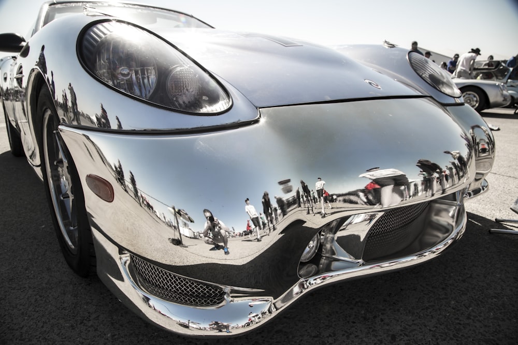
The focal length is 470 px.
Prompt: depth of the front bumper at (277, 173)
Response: 56.7 in

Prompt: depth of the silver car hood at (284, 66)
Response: 77.6 in

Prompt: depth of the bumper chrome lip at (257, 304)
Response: 56.6 in

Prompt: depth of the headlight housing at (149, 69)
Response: 61.6 in

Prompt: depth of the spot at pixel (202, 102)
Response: 61.6 in

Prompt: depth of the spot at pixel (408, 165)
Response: 62.2 in

